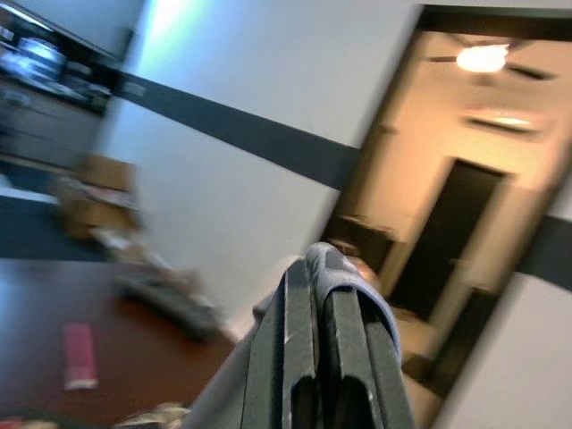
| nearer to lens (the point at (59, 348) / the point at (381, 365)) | the point at (381, 365) |
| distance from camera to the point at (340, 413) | 6.5 cm |
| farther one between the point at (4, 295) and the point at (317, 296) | the point at (4, 295) |
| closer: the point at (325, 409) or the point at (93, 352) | the point at (325, 409) |
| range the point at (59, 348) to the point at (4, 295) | 14.9 cm |
